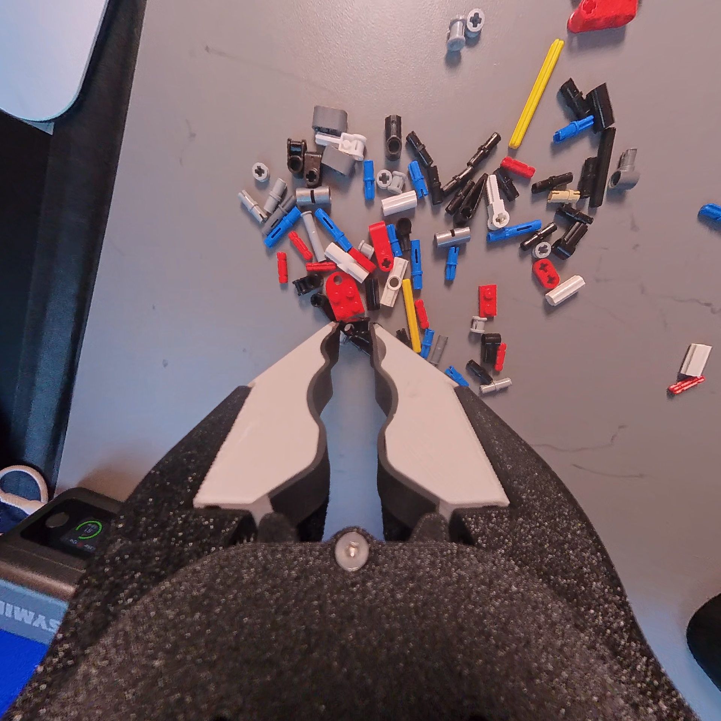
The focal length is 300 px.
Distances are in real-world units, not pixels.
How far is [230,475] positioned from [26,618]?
20.1cm

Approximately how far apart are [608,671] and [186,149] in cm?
21.5

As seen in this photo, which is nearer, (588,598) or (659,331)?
(588,598)

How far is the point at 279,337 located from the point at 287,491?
118 millimetres

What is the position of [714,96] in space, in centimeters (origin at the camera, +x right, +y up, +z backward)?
(15.1, 11.3, -13.0)

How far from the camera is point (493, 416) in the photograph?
8.6 centimetres

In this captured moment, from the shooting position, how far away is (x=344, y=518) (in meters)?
0.20

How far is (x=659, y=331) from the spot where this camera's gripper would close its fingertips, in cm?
15.6

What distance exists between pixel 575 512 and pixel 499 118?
160 millimetres

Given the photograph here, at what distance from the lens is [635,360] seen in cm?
16.3

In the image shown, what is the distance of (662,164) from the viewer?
0.451 ft

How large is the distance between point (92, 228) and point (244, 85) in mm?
107

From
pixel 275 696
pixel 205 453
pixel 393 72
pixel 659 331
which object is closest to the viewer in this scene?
pixel 275 696

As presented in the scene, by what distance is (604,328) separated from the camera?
159 mm

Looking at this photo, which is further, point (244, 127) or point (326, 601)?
point (244, 127)

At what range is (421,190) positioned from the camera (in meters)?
0.14

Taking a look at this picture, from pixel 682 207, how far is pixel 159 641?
0.764 feet

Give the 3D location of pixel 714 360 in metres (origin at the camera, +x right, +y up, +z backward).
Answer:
(0.187, 0.000, -0.160)

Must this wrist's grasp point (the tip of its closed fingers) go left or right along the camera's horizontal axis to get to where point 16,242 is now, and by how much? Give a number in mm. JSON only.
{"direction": "left", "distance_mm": 187}

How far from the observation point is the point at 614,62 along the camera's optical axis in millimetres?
128

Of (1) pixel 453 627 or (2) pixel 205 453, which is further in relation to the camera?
(2) pixel 205 453

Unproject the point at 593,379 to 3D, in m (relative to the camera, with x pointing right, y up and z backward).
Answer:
(0.129, -0.010, -0.167)

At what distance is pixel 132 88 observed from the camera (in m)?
0.14

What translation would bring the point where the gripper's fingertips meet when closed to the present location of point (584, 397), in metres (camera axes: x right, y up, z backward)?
(0.126, -0.035, -0.018)

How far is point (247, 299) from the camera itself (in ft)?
0.55

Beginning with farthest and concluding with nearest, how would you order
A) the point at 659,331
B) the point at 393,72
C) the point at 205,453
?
the point at 659,331 → the point at 393,72 → the point at 205,453

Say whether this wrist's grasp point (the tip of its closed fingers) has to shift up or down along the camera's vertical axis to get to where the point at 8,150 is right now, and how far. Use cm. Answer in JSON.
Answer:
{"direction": "up", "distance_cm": 9.1}
